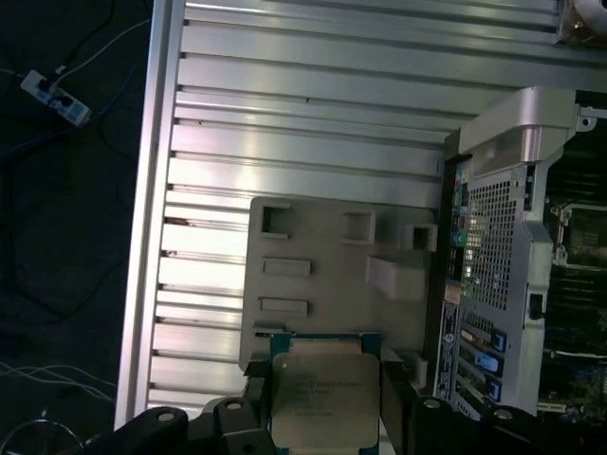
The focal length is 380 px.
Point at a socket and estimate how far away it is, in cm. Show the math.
Pixel: (34, 84)
Edges: (25, 77), (86, 120)
Apparent size = √((86 - 25)² + (120 - 77)²) = 75 px
Real size ≈ 23.8 cm
Depth = focal length × real size / apparent size = 380 × 23.8 / 75 = 120.6 cm
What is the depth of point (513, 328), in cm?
29.4
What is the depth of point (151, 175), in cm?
44.3
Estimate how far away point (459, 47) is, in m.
0.450
